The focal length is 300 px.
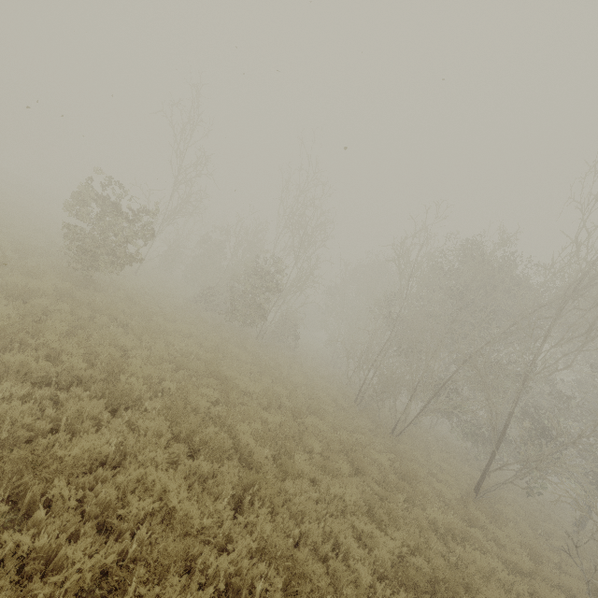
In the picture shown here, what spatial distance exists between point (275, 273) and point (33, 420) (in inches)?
649

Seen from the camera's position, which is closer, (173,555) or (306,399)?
(173,555)

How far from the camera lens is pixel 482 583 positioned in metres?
6.20

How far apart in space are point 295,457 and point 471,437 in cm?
1466

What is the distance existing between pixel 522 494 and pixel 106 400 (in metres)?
21.4

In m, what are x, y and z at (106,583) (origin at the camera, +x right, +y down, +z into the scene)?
(-2.20, 3.24, 3.41)

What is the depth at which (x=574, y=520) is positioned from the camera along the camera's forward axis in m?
16.3

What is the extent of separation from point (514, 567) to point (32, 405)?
1203cm

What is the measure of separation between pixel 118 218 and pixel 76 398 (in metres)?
9.70

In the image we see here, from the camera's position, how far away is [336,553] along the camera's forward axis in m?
5.54

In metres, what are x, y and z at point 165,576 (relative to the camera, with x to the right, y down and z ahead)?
(-1.51, 3.15, 3.39)

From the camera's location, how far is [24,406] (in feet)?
14.5

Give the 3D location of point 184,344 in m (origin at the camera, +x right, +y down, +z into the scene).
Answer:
(-4.70, 1.86, 12.28)

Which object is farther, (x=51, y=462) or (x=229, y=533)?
(x=229, y=533)

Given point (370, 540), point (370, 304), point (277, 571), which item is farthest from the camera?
point (370, 304)

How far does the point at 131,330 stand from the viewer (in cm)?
1021

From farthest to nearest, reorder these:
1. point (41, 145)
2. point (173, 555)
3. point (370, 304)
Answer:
point (41, 145) > point (370, 304) > point (173, 555)

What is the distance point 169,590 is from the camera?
3172 millimetres

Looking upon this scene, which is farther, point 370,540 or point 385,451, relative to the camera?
point 385,451

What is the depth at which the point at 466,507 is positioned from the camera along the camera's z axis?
10492 mm
